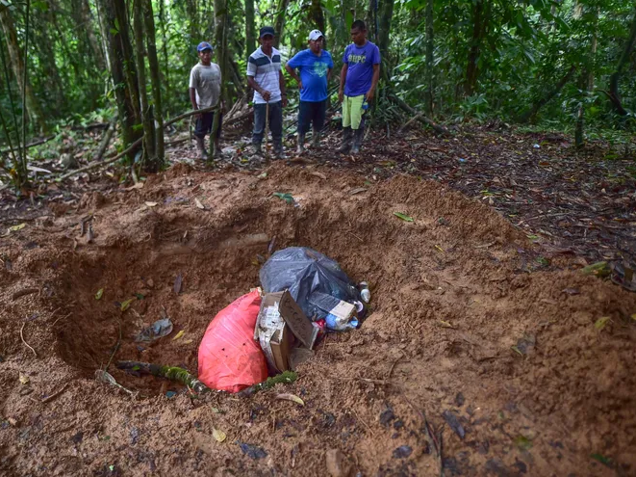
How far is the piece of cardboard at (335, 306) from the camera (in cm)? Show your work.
Endpoints: (309, 297), (354, 315)
Actual size ≈ 34.0 cm
Size in the image = √((354 - 309)² + (315 - 297)²) = 48 px
Focal length ≈ 410 px
Depth = focal length · actual size / size in the image = 410 · 34.0 / 48 = 290.4 cm
